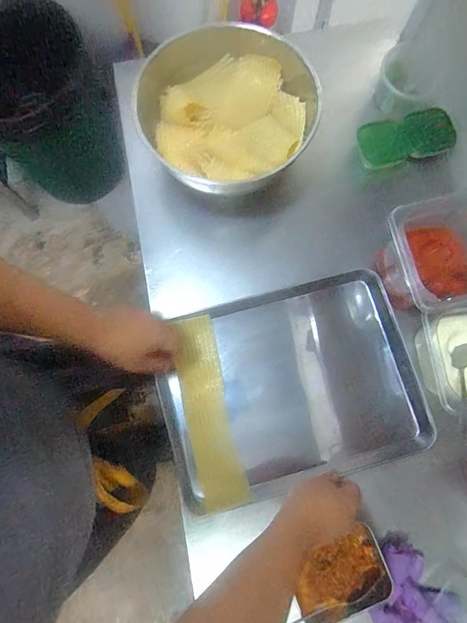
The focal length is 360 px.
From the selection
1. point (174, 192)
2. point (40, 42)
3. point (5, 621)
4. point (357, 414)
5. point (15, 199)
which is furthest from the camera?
point (15, 199)

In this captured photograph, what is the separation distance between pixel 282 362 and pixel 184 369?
167mm

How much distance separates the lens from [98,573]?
1172mm

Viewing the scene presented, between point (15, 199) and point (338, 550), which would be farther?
point (15, 199)

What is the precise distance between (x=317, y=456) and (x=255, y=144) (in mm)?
532

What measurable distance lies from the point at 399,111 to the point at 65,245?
1.235 m

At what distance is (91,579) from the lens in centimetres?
114.6

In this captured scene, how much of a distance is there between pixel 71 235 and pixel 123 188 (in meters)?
0.284

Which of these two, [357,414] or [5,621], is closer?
[5,621]

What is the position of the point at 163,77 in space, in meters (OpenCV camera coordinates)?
(-0.128, -0.430, 0.659)

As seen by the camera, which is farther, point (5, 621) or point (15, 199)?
point (15, 199)

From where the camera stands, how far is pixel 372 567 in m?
0.505

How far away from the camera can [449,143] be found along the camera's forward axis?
63.7 centimetres

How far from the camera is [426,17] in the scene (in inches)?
25.16

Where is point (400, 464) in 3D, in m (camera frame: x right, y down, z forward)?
(0.306, 0.281, 0.652)

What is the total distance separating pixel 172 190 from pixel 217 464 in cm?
48.2

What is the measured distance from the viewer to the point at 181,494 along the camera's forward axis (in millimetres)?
549

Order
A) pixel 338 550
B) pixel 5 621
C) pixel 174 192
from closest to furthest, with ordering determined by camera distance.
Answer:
1. pixel 5 621
2. pixel 338 550
3. pixel 174 192

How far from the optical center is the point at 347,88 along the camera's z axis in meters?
0.717

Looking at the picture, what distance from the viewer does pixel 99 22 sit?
1289mm

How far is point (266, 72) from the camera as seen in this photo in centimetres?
64.8

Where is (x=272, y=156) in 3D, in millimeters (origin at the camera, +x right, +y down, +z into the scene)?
(67, -265, 613)

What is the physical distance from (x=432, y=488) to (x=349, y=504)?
0.244 meters
